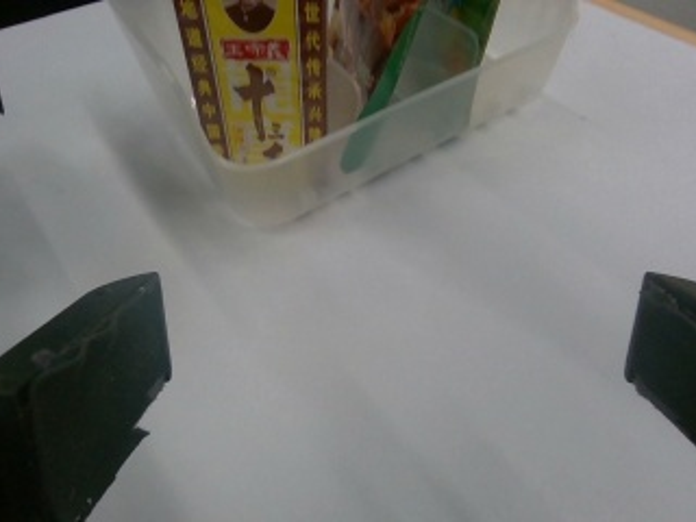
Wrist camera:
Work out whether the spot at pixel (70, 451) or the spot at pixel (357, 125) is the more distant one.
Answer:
The spot at pixel (357, 125) is further.
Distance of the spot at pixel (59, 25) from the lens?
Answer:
I'd estimate 38.1 cm.
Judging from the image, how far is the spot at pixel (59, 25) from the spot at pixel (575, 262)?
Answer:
Straight line: 42.1 cm.
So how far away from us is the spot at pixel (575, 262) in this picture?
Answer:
It's about 22.4 cm away.
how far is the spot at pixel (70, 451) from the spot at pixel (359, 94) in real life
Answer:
Roughly 18.5 cm in a straight line.
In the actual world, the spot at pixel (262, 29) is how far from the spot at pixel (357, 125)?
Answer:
Best guess: 5.5 cm.
